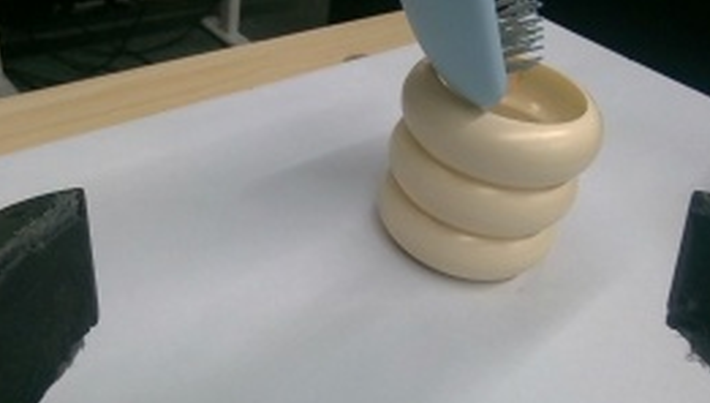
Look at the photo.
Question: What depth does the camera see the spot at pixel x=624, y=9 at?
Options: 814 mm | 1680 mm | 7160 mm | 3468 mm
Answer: 814 mm

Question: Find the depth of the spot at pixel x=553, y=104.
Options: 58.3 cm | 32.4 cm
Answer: 32.4 cm

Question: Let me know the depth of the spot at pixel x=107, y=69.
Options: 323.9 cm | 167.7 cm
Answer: 167.7 cm

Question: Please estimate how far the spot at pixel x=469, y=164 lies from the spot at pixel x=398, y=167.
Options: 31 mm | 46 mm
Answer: 46 mm

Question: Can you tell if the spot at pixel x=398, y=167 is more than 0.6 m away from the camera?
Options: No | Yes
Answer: No

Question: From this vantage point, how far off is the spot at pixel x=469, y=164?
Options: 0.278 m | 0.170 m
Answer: 0.278 m

